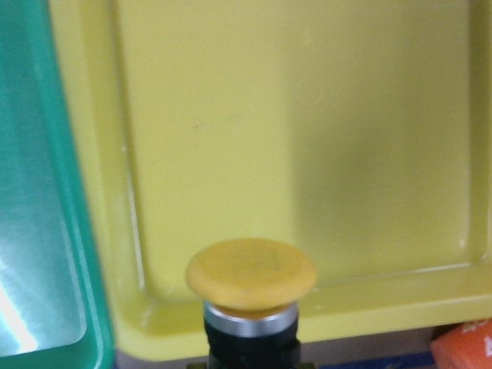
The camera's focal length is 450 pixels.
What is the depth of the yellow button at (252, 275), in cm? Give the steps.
Real size ≈ 4.2 cm
Edges: (187, 275), (316, 275)
Size in pixels = 316 - 187 = 129 px
Distance = focal length * real size / size in pixels = 450 * 4.2 / 129 = 14.7 cm
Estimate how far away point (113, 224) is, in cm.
23.8
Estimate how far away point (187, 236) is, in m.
0.26
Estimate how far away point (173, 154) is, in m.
0.25
